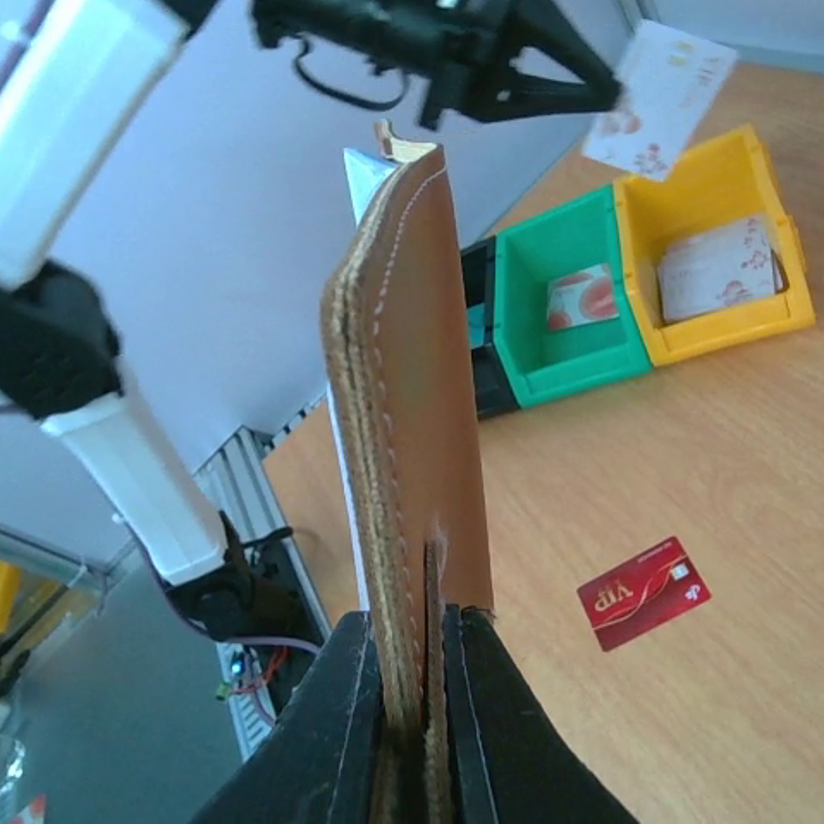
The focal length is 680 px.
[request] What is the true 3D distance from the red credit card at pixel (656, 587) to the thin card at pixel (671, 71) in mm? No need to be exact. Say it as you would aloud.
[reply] three hundred thirty-six millimetres
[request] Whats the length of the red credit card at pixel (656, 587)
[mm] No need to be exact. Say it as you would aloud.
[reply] eighty-three millimetres
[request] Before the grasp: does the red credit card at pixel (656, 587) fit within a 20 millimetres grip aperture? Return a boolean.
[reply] false
